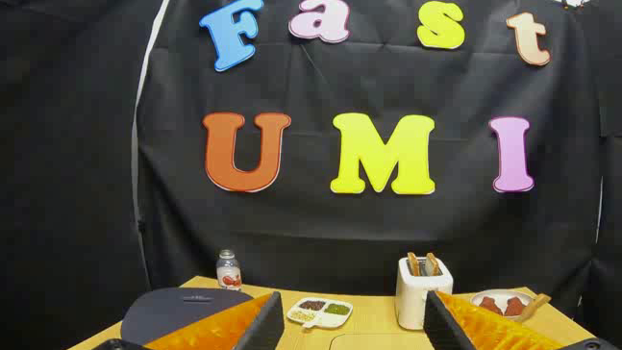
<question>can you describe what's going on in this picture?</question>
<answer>a light wooden table sits in front of a black cloth backdrop with big colorful letters spelling "fast umi". on the table there's a small clear jar or bottle, a dark rounded flat item, a white divided dish with different bits of food, a white container holding some utensils, and a plate with reddish-brown pieces on it. two orange gripper fingers with black edges poke in from the bottom.</answer>
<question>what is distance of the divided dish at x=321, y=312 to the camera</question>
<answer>729 mm</answer>
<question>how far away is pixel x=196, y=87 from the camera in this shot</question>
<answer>1010 mm</answer>
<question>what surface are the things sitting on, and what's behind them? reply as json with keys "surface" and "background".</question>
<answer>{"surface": "light wooden table", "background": "black cloth with colorful letters"}</answer>
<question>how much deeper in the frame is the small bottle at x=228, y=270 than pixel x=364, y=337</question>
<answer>128 mm</answer>
